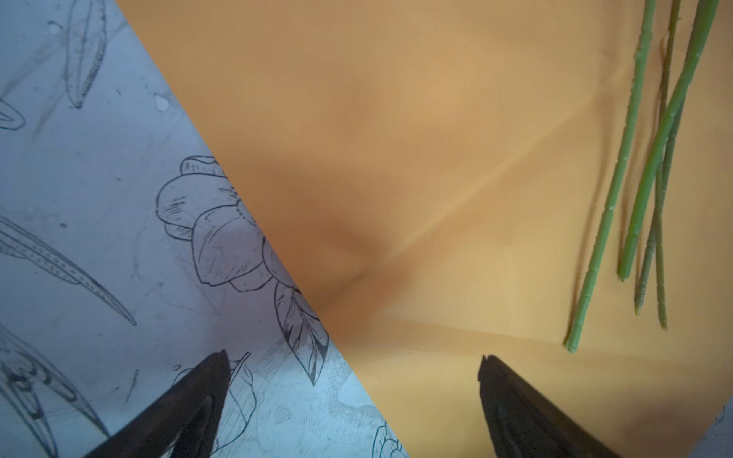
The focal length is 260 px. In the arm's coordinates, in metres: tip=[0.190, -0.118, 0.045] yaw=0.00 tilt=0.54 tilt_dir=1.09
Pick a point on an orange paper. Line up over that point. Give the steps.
Orange paper: pixel (436, 138)
Where the gripper would land: (329, 331)
Offset right in the image ≈ 0.059 m
Offset up in the image ≈ 0.095 m
Image right, in the arm's axes = (cos(yaw), sin(yaw)) = (cos(0.00), sin(0.00)) = (1.000, 0.000)
Image up, in the arm's axes = (-sin(yaw), cos(yaw)) = (0.000, 1.000)
Move = offset right · image right + offset up · image up = 0.059 · (1.000, 0.000) + 0.095 · (0.000, 1.000) = (0.059, 0.095) m
New position = tip + move = (0.190, -0.118) + (0.059, 0.095) = (0.249, -0.023) m
Length of the move = √(0.059² + 0.095²) = 0.112 m
Lined up before the move (within 0.02 m)? 0.112 ≥ 0.02, so no
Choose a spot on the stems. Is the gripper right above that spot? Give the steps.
Stems: pixel (619, 178)
Where the gripper would land: (329, 331)
Offset right in the image ≈ 0.205 m
Offset up in the image ≈ 0.081 m
Image right, in the arm's axes = (cos(yaw), sin(yaw)) = (cos(0.00), sin(0.00)) = (1.000, 0.000)
Image up, in the arm's axes = (-sin(yaw), cos(yaw)) = (0.000, 1.000)
Move = offset right · image right + offset up · image up = 0.205 · (1.000, 0.000) + 0.081 · (0.000, 1.000) = (0.205, 0.081) m
New position = tip + move = (0.190, -0.118) + (0.205, 0.081) = (0.395, -0.037) m
Length of the move = √(0.205² + 0.081²) = 0.220 m
Lined up (within 0.02 m)? 0.220 ≥ 0.02, so no
